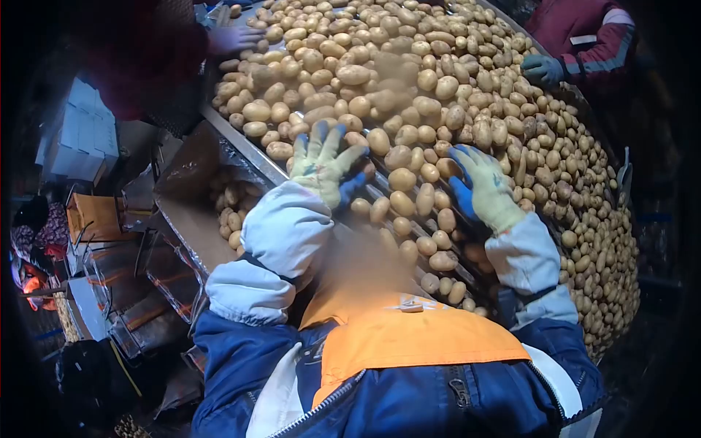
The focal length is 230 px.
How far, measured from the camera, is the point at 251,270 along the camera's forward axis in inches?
10.57

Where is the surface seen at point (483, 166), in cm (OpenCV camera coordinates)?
(22.4, -8.2, 32.6)

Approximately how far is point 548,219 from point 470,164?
1.240 feet

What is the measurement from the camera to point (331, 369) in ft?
0.495

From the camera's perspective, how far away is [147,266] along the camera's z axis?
1.782 feet

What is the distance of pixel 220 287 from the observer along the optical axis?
0.253m

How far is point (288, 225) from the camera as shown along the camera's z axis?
11.26 inches

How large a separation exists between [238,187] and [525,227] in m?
0.721

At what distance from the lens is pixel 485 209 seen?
1.011 feet

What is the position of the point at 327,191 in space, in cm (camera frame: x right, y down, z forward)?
(-3.7, -3.7, 34.8)

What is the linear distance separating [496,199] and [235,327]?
1.340 ft

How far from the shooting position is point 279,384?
165 millimetres

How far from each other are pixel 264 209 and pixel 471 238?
399 mm

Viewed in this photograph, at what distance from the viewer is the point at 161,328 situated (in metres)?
0.698

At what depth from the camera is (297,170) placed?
0.369 m

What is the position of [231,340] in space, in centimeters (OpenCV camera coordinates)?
(-13.5, 14.1, 19.7)

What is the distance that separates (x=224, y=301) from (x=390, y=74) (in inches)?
19.50
